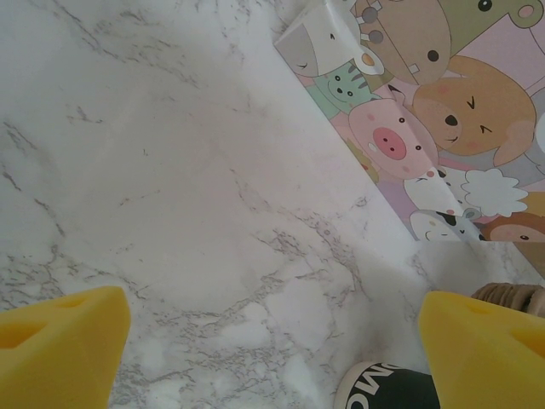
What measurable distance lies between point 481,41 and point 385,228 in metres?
0.160

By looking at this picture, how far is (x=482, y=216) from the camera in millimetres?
234

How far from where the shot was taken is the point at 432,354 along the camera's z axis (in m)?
0.088

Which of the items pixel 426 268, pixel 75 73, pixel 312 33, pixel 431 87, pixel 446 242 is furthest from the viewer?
pixel 446 242

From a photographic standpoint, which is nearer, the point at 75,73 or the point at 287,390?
the point at 75,73

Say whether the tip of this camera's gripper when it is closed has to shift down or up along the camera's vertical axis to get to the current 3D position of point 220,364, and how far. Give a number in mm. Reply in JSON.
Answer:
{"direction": "down", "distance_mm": 62}

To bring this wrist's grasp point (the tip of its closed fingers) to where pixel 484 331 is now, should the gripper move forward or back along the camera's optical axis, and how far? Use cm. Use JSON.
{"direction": "back", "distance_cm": 2.7}

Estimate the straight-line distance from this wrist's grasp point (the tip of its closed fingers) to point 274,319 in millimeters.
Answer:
124

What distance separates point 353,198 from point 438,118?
0.087 metres

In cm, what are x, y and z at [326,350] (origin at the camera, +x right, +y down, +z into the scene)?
(3.9, 10.4, 23.4)

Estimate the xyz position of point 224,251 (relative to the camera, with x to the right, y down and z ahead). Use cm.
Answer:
(-2.7, 2.8, 19.5)

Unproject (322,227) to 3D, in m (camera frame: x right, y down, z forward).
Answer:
(0.037, 0.017, 0.239)

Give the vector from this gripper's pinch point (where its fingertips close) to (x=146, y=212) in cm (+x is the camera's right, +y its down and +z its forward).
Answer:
(-6.6, -2.5, 7.7)

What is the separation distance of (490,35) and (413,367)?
26.2cm

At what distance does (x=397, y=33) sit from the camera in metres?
0.172

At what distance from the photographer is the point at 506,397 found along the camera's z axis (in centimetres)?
6.1

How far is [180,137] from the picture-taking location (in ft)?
0.608

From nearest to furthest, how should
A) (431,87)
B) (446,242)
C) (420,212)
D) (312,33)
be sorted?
(431,87)
(312,33)
(420,212)
(446,242)

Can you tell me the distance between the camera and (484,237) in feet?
0.822

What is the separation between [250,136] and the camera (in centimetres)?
21.1

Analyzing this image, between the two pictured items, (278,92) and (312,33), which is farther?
(278,92)

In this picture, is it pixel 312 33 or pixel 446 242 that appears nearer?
pixel 312 33

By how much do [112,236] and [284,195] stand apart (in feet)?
0.354

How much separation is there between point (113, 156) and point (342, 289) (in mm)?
178

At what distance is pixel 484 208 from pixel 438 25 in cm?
13.1

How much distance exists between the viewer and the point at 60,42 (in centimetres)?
15.5

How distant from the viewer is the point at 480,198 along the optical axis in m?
0.222
